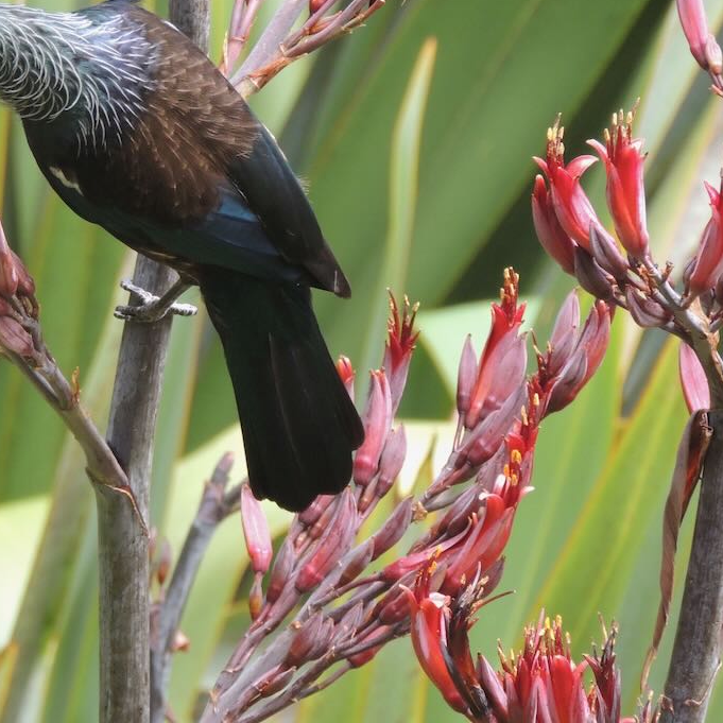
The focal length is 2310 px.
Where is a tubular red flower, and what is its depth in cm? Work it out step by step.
Pixel: (500, 354)
Opposite edges: (474, 426), (519, 276)
Span in pixels = √((519 - 474)² + (426 - 276)²) = 157 px
Real span ≈ 7.1 cm
Distance = focal length · real span / span in pixels = 2310 · 7.1 / 157 = 104.5 cm
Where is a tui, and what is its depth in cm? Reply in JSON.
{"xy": [166, 196], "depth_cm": 106.5}
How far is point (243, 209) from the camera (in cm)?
107.8
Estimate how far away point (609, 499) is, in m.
1.399
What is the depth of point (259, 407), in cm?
105.7
